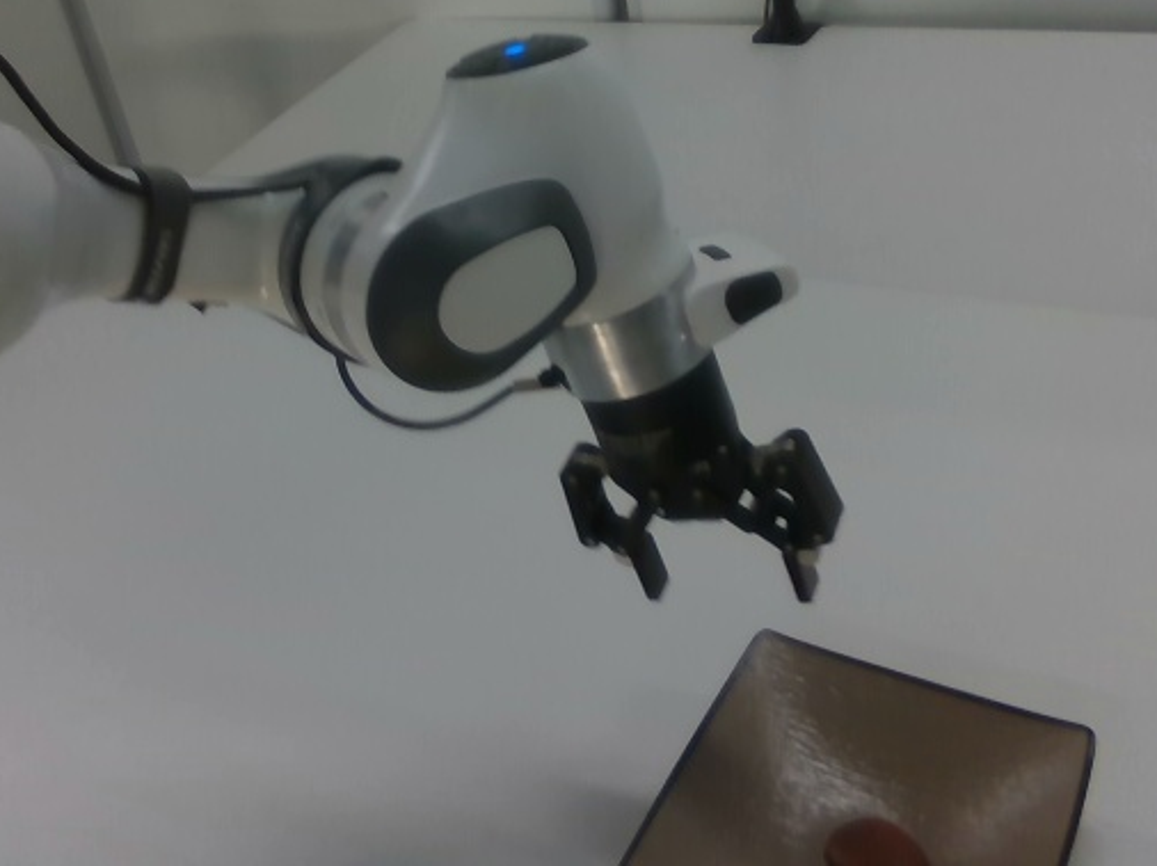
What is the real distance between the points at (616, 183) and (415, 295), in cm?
11.4
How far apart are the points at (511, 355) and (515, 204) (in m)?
0.07
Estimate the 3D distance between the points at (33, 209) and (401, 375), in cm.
17.7
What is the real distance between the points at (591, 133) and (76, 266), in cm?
23.5
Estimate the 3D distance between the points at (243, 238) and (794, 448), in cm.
29.9
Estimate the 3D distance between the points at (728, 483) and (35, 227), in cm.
38.6
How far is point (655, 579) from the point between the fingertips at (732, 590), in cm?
4.5
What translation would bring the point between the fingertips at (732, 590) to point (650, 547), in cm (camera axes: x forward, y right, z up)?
1.4, -4.6, 2.3
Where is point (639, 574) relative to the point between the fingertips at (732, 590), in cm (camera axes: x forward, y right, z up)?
0.8, -5.3, 0.8
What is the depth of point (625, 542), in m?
0.79
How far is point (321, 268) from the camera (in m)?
0.63
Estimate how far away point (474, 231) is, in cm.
59.6
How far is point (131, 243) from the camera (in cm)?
63.7
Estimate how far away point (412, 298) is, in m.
0.59
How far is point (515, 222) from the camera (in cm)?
60.2
